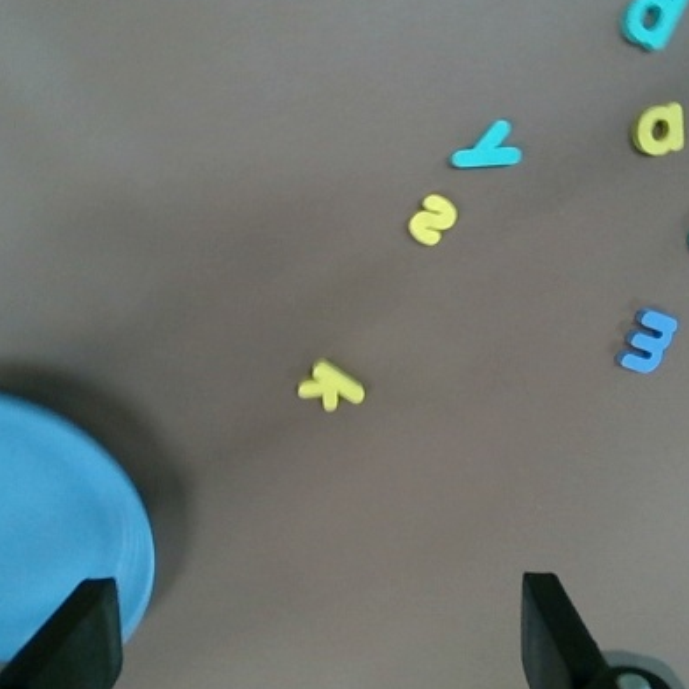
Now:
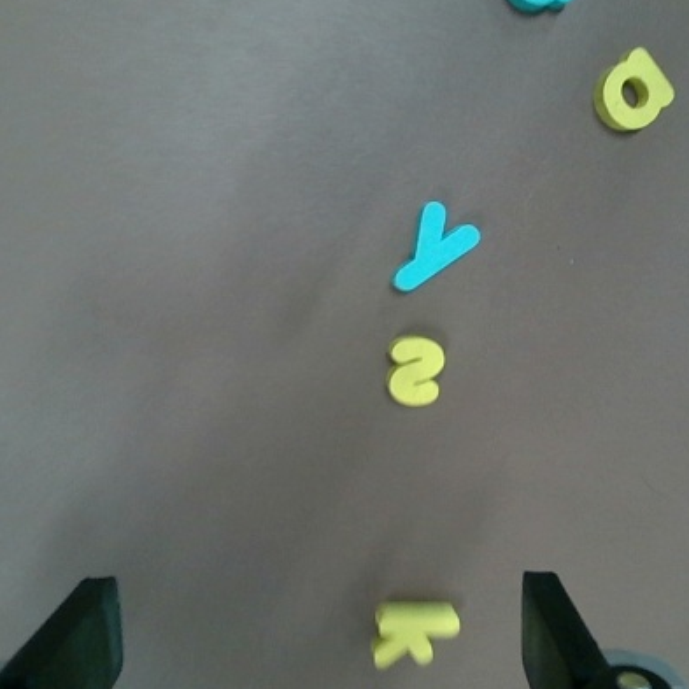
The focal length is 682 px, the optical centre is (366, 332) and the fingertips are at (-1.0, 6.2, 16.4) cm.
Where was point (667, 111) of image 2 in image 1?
[672, 154]
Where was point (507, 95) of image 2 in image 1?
[586, 84]
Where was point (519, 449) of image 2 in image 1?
[462, 310]
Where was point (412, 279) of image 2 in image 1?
[463, 161]
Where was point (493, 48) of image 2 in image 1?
[595, 49]
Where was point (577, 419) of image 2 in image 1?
[507, 314]
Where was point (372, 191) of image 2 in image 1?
[472, 92]
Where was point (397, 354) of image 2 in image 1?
[428, 202]
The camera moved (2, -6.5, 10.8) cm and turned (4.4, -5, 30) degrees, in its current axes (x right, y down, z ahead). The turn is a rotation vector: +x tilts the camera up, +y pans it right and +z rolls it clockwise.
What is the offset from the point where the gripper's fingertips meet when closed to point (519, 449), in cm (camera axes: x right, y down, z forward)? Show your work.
In image 1: (462, 310)
Lens distortion: small
With the camera's turn undone = (462, 310) rotated by (-4.4, 5, -30) degrees = (510, 299)
Shift in y = 299 − 449 = -150 px
Pixels from centre = 299 − 332 = -33 px
Depth = (focal length × move down − pixels from centre × move ahead) / shift = (682 × (-6.5) − (-33) × 10.8) / (-150) = (-4433 − (-356.4)) / (-150) = -4076.6 / (-150) = 27.2 cm
Right of the camera = (x − centre x) × depth / focal length = (519 − 366) × 27.2 / 682 = 6.1 cm
Down from the camera = (y − centre y) × depth / focal length = (449 − 332) × 27.2 / 682 = 4.7 cm
Offset = (right, down, depth) − fingertips = (6.1, 4.7, 27.2) − (-1.0, 6.2, 16.4) = (7.1, -1.5, 10.8) cm
Between the fingers? no
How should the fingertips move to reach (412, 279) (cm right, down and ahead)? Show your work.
In image 1: (463, 161)
Lens distortion: small
With the camera's turn undone = (463, 161) rotated by (-4.4, 5, -30) degrees = (434, 172)
Shift in y = 172 − 279 = -107 px
Pixels from centre = 172 − 332 = -160 px
Depth = (focal length × move down − pixels from centre × move ahead) / shift = (682 × (-6.5) − (-160) × 10.8) / (-107) = (-4433 − (-1728)) / (-107) = -2705 / (-107) = 25.3 cm
Right of the camera = (x − centre x) × depth / focal length = (412 − 366) × 25.3 / 682 = 1.7 cm
Down from the camera = (y − centre y) × depth / focal length = (279 − 332) × 25.3 / 682 = -2.0 cm
Offset = (right, down, depth) − fingertips = (1.7, -2.0, 25.3) − (-1.0, 6.2, 16.4) = (2.7, -8.2, 8.9) cm
Between the fingers? no
